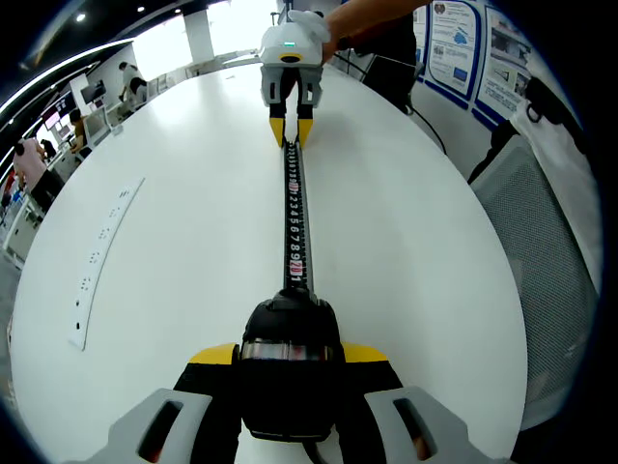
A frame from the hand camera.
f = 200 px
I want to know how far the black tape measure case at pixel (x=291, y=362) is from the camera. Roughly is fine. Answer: Around 70 millimeters
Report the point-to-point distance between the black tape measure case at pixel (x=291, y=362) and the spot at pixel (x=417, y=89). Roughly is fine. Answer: Around 2042 millimeters
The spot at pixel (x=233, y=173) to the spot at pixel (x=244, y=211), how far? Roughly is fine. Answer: Around 78 millimeters
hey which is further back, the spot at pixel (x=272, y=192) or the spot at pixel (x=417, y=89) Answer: The spot at pixel (x=417, y=89)
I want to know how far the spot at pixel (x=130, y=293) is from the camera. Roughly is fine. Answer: Around 167 millimeters
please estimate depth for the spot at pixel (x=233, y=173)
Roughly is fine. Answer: Around 260 millimeters
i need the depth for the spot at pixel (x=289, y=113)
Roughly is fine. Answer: Around 375 millimeters
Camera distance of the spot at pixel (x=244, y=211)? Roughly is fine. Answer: Around 221 millimeters
